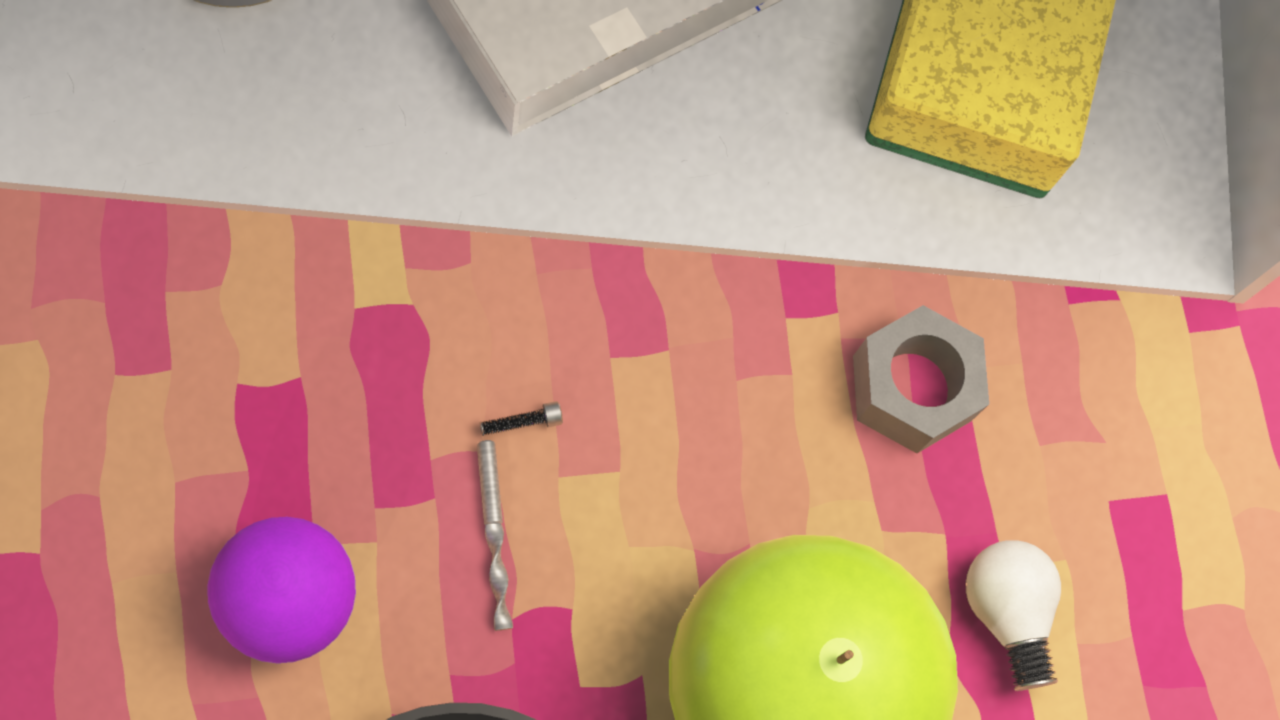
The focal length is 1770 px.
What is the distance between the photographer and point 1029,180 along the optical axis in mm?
594

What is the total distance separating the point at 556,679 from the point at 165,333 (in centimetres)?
16.6

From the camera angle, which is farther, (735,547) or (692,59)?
(692,59)

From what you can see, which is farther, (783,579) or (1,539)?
(1,539)

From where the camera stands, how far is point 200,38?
0.589 m

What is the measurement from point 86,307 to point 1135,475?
0.345m

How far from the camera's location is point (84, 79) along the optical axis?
58.1 centimetres

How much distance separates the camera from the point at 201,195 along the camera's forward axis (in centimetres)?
57.3

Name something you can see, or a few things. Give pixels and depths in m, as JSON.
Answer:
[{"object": "bolt", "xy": [525, 419], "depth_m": 0.562}, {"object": "ball", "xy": [281, 590], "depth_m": 0.501}]

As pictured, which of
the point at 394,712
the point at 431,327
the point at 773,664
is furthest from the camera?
the point at 431,327

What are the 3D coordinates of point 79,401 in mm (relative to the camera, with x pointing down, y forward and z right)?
(13, 554, -175)

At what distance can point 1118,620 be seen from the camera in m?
0.570

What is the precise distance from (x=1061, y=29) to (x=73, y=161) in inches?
12.82

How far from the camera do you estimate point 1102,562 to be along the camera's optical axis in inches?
22.63

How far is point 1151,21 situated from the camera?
0.632 metres

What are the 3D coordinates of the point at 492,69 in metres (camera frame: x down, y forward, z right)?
(-0.094, 0.571, -0.048)

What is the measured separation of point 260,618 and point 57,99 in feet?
0.635

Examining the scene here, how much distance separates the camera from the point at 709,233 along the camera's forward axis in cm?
58.8
